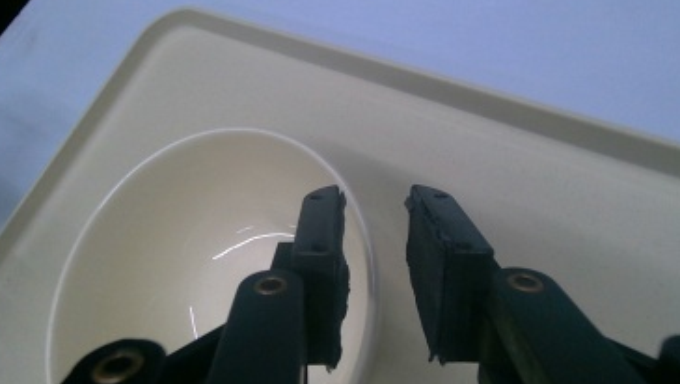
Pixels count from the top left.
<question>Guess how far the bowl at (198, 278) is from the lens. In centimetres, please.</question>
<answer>~18.2 cm</answer>
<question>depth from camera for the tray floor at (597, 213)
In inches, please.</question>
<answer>~6.2 in</answer>
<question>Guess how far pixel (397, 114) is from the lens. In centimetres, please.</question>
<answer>~20.1 cm</answer>
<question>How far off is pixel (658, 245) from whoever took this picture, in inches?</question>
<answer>~5.8 in</answer>
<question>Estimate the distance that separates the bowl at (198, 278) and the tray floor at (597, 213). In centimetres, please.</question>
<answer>~16.9 cm</answer>
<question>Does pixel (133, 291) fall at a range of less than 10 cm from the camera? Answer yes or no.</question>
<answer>no</answer>
